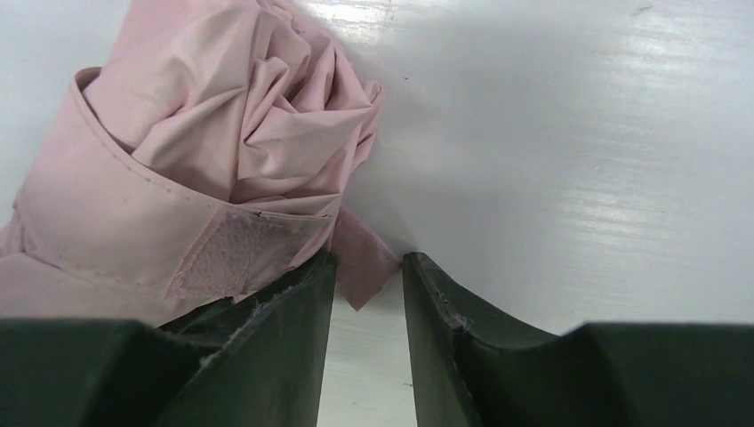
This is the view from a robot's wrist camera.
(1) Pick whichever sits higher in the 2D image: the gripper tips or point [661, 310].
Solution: In the 2D image, the gripper tips appear higher than point [661, 310].
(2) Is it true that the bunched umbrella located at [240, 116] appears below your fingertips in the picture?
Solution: No.
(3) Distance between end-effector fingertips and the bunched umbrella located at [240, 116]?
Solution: The bunched umbrella located at [240, 116] is 8.5 centimetres away.
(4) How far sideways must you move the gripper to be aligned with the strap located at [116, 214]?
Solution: It comes to 5.0 centimetres to the left.
